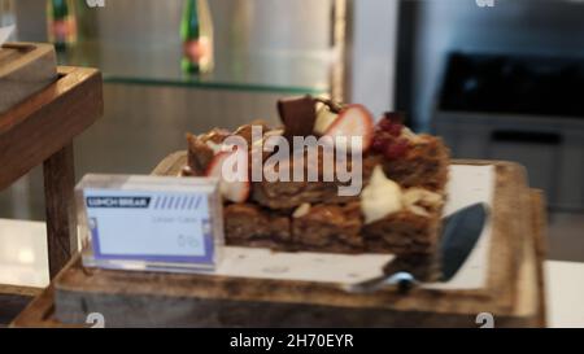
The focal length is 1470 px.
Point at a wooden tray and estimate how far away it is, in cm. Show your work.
Position in the image: (313, 297)
Opposite edges: (13, 324), (539, 266)
Span in the image = √((539 − 13)² + (324 − 266)²) = 529 px
Actual span ≈ 33.3 cm
Depth = focal length × actual span ÷ span in the image = 1470 × 33.3 ÷ 529 = 92.5 cm
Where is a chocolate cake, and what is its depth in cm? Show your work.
Position in the image: (319, 197)
Opposite edges: (190, 161), (444, 200)
Span in the image = √((444 − 190)² + (200 − 161)²) = 257 px
Actual span ≈ 17.4 cm
Depth = focal length × actual span ÷ span in the image = 1470 × 17.4 ÷ 257 = 99.5 cm
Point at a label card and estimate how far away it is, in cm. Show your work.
Position in the image: (151, 221)
Opposite edges: (81, 214), (221, 227)
Span in the image = √((221 − 81)² + (227 − 214)²) = 141 px
Actual span ≈ 8.9 cm
Depth = focal length × actual span ÷ span in the image = 1470 × 8.9 ÷ 141 = 92.8 cm
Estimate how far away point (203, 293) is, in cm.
92.2
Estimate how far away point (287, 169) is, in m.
0.995
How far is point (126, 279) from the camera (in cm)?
93.9
